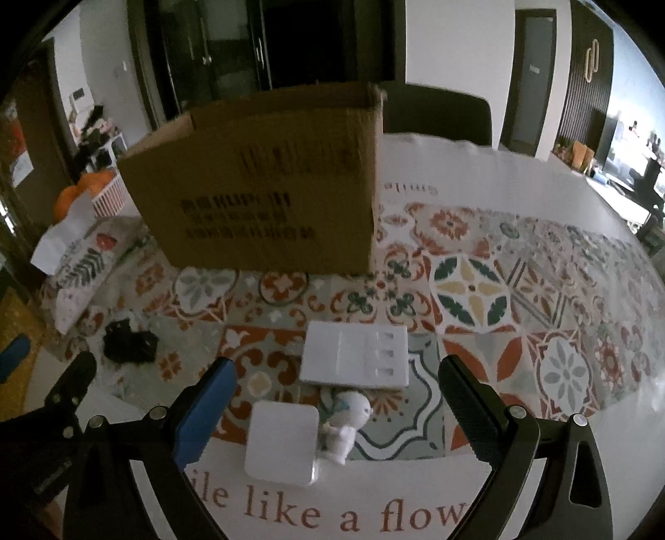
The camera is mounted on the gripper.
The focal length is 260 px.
(1) What's the z-distance of point (326, 471) from the camera? [centimetres]
Solution: about 13.8 centimetres
(2) Determine whether point (354, 306) or point (485, 180) is closer to the camera.
Solution: point (354, 306)
(3) Which of point (354, 121) and point (144, 139) is at the front, depth-wise?
Solution: point (354, 121)
(4) Please determine how far apart point (485, 180) and point (243, 139) are. [centimetres]
Solution: about 39.5 centimetres
(5) Roughly how far is point (354, 306) from point (144, 139) in the actual scene? [centimetres]
Solution: about 27.3 centimetres
(6) How far does the camera sit from point (379, 440)? [centimetres]
Solution: about 15.0 centimetres
